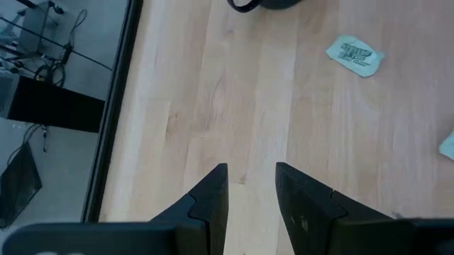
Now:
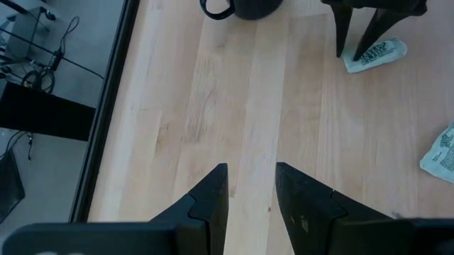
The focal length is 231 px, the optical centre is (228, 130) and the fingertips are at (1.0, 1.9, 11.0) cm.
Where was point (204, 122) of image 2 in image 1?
[214, 109]
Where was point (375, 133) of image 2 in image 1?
[391, 118]
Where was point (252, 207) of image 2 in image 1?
[263, 195]
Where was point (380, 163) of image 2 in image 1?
[396, 149]
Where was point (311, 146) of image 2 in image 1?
[323, 132]
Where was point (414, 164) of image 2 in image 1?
[433, 149]
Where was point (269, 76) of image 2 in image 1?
[280, 62]
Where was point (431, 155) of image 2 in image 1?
[452, 140]
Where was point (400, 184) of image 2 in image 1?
[418, 170]
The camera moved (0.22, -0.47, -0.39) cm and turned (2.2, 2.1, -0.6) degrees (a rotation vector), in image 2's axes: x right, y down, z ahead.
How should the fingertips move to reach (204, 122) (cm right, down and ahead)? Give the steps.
In image 1: (214, 109)
Lens distortion: small
Without the rotation = (214, 109) rotated by (-2.2, -2.1, 0.6) degrees = (206, 118)
Parallax in y = 118 − 122 = -4 px, too small to triangulate
Estimated depth ≈ 33.6 cm
Right of the camera = (x − centre x) × depth / focal length = (204 − 228) × 33.6 / 231 = -3.5 cm
Down from the camera = (y − centre y) × depth / focal length = (122 − 130) × 33.6 / 231 = -1.2 cm
From the fingertips = (right, down, depth) − fingertips = (-3.5, -1.2, 33.6) − (1.0, 1.9, 11.0) = (-4.5, -3.1, 22.6) cm
Between the fingers? no
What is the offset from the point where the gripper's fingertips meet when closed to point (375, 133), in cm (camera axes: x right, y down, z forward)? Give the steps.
In image 1: (391, 118)
Lens distortion: small
Without the rotation = (391, 118) rotated by (-2.2, -2.1, 0.6) degrees = (379, 129)
Parallax in x = 379 − 375 = 4 px, too small to triangulate
Estimated depth ≈ 24.7 cm
Right of the camera ≈ 15.9 cm
Down from the camera ≈ 0.4 cm
From the fingertips = (right, down, depth) − fingertips = (15.9, 0.4, 24.7) − (1.0, 1.9, 11.0) = (14.9, -1.5, 13.7) cm
Between the fingers? no
